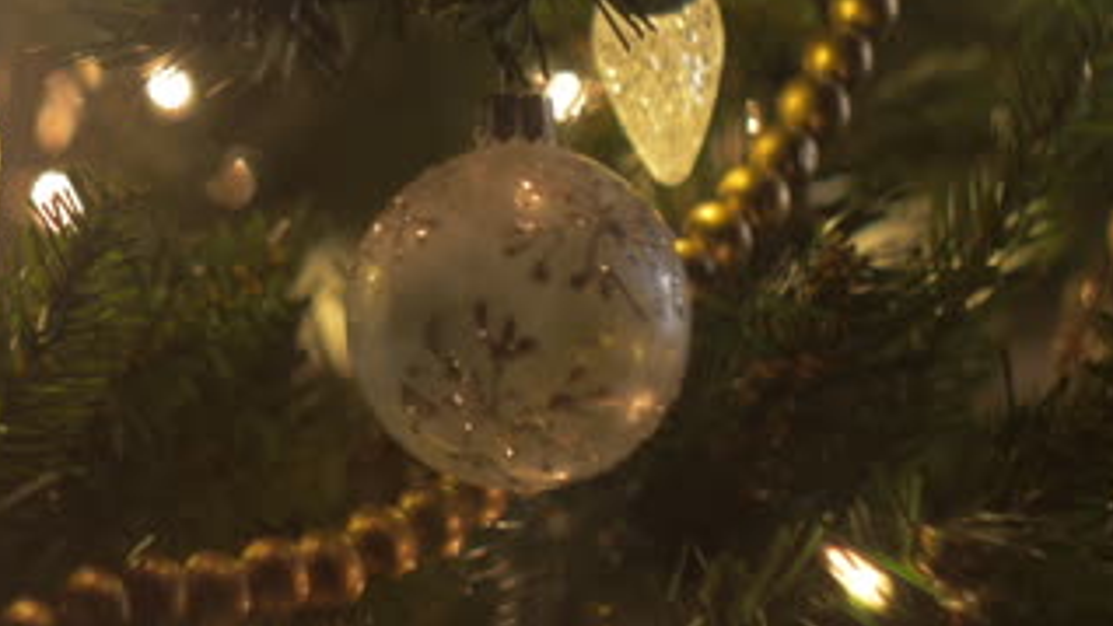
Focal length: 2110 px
[request] What depth would a depth sensor at the camera report for the glass ball ornament @ (x=519, y=316), in inches?
[reply] 14.2 inches.
[request] Estimate the distance that separates the glass ball ornament @ (x=519, y=316) and the spot at (x=586, y=257). [inches]
[reply] 0.6 inches.
[request] Tell me if the spot at (x=166, y=379) is nearer to the camera than 42 inches.
[reply] Yes.
